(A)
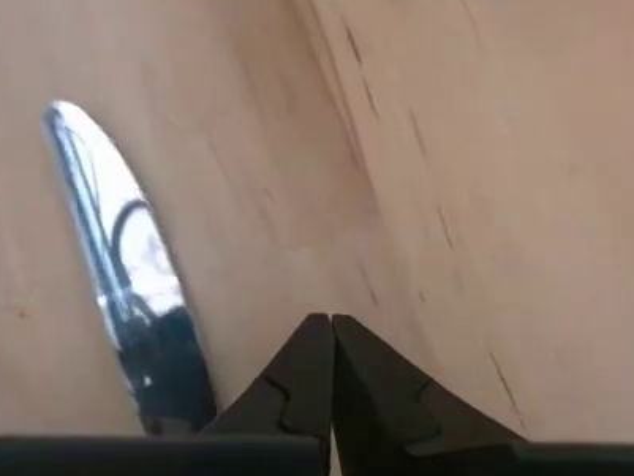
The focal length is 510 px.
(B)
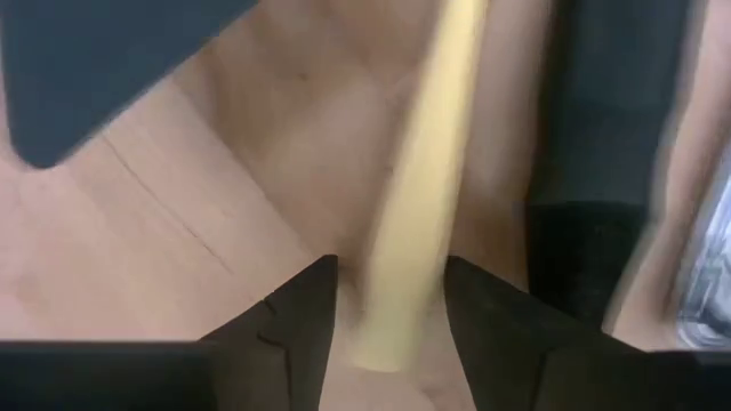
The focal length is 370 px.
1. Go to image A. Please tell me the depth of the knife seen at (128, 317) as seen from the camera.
It's about 11.8 centimeters away.
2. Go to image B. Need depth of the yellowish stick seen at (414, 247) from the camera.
Roughly 9.8 centimeters from the viewpoint.
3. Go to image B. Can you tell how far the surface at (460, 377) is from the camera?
Roughly 10.5 centimeters from the viewpoint.
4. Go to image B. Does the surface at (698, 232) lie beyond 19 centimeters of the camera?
no
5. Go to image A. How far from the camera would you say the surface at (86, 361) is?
11.6 centimeters.
